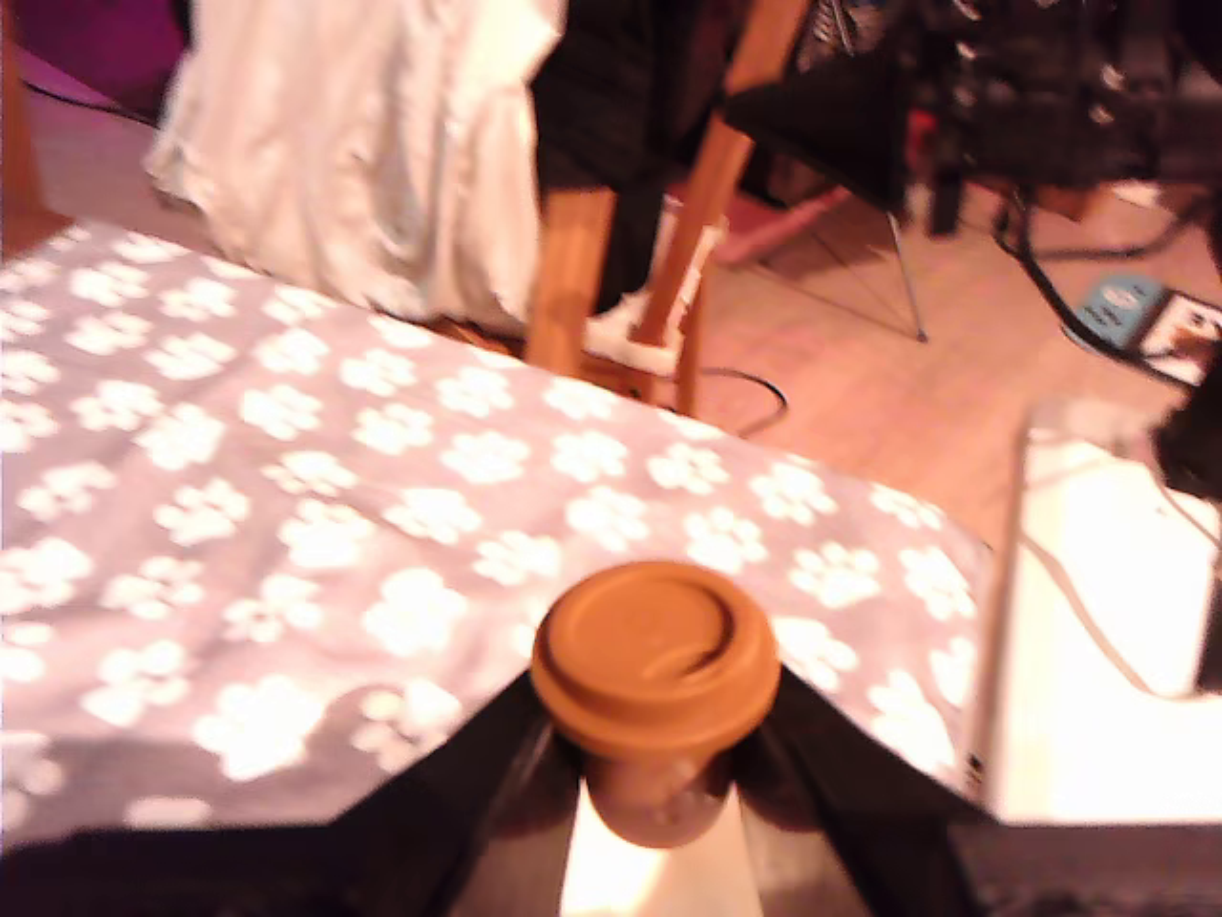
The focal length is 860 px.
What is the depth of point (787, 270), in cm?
205.3
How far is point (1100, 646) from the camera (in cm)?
30.9
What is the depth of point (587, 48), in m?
0.459
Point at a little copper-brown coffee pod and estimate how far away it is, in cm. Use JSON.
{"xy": [655, 667], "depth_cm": 10.2}
